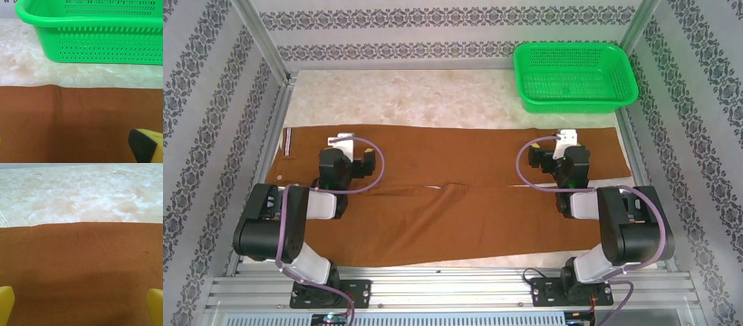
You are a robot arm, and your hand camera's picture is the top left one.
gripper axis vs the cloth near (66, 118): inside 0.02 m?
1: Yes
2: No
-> 2
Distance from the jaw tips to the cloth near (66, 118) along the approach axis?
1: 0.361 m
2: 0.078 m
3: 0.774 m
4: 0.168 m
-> 2
